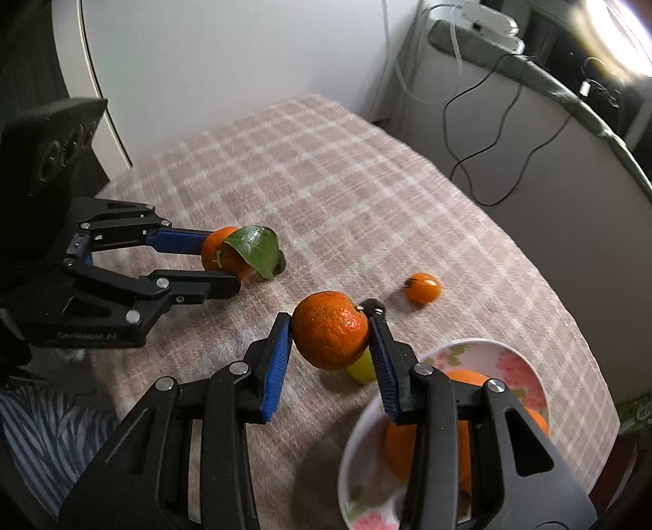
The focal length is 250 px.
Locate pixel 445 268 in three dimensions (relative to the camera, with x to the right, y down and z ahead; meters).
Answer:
(0.111, 0.010, 0.219)

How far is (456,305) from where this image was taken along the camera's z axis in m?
0.200

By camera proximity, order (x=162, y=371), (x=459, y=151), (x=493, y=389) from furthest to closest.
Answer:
(x=459, y=151)
(x=162, y=371)
(x=493, y=389)

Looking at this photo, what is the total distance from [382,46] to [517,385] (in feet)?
2.031

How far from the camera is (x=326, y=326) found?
0.346 ft

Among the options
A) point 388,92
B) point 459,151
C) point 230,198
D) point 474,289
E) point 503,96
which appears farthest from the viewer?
point 388,92

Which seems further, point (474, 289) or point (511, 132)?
point (511, 132)

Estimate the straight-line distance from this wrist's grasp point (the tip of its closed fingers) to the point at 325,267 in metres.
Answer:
0.086

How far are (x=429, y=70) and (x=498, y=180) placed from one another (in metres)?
0.302

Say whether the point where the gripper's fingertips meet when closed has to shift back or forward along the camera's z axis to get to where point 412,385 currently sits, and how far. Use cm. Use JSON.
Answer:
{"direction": "back", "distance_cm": 5.5}

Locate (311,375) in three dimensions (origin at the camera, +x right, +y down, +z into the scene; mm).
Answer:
(-11, 83, 162)

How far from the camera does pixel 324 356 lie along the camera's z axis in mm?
105

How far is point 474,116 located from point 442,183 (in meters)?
0.287

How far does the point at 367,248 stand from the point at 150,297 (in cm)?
17.6

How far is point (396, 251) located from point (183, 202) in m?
0.225

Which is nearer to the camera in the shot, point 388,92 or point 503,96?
point 503,96

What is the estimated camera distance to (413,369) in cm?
7.8

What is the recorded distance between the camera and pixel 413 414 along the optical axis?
0.209 ft

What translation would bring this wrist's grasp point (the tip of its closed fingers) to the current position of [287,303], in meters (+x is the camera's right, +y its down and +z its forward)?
(-0.032, -0.001, 0.061)

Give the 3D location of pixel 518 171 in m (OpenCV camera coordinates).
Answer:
(0.405, -0.183, 0.395)

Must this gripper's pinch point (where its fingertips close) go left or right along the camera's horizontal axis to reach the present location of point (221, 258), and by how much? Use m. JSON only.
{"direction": "left", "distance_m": 0.066}

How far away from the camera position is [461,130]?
446 millimetres

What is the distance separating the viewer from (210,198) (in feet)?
0.781

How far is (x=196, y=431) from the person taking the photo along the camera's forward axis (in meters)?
0.126

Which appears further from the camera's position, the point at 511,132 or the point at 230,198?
the point at 511,132

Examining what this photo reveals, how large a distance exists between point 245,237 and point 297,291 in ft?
0.235

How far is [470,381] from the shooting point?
0.332ft
